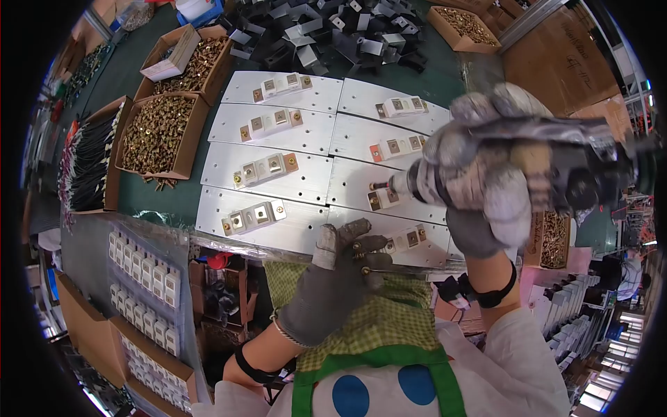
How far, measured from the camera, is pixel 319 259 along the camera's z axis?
0.191 meters

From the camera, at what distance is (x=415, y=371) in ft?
0.540

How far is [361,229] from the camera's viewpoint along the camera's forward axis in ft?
0.809

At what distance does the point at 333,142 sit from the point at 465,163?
0.719 feet

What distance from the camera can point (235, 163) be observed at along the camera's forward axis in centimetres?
27.1

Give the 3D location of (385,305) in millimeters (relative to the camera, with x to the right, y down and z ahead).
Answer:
(59, 143, 289)

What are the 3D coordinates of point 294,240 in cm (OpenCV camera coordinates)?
(-6.7, 4.2, 27.4)

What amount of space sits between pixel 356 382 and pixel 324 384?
34 mm

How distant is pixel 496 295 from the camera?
0.210m

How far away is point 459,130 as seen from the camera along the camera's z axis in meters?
0.096

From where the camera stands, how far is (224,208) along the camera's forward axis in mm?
263

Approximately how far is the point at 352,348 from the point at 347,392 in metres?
0.075

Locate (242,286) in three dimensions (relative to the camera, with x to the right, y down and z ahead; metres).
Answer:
(-0.375, 0.285, 0.680)

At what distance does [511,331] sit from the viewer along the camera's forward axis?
17.2 centimetres

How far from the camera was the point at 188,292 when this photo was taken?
0.282 m
